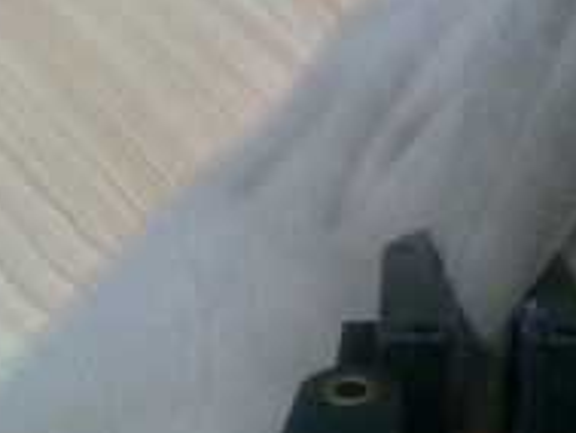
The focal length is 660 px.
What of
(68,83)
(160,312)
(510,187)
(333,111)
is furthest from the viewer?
(68,83)

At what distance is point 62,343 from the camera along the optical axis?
155mm

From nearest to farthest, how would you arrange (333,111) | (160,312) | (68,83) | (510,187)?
(510,187) < (160,312) < (333,111) < (68,83)

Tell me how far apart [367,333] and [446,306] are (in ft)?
0.04

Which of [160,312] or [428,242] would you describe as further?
[160,312]

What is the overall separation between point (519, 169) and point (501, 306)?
19mm

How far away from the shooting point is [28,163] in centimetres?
18.9

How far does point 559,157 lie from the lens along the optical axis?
0.259ft

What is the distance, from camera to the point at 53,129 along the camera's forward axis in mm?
195

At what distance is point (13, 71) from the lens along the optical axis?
0.695 ft

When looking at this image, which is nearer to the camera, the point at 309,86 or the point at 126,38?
the point at 309,86

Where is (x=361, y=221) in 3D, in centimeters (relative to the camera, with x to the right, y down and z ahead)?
(1.6, 0.1, 14.5)

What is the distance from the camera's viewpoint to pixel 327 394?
71mm

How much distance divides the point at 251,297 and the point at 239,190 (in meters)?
0.04

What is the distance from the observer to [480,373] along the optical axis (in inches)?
3.37

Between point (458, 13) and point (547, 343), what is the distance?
0.14m

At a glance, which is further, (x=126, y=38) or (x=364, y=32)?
(x=126, y=38)

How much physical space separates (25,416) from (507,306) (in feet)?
0.31

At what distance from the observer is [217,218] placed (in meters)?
0.17

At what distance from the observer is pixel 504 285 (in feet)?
0.28

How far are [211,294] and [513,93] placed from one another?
0.08m

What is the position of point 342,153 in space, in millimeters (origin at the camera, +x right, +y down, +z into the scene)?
(14, -15, 165)

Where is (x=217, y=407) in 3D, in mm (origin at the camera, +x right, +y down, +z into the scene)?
(-12, 34, 121)
